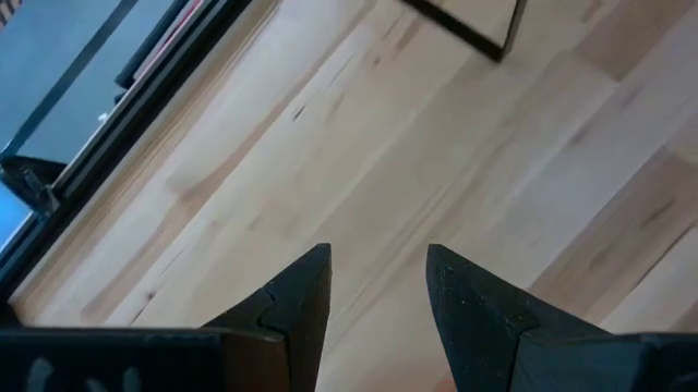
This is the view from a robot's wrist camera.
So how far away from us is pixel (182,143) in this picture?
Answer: Roughly 310 mm.
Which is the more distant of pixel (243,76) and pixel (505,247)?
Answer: Pixel (243,76) is further.
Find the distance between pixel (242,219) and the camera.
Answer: The depth is 287 mm.
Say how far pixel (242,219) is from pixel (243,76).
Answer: 124 mm
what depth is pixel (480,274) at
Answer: 82 mm.
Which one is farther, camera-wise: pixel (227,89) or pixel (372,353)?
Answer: Pixel (227,89).
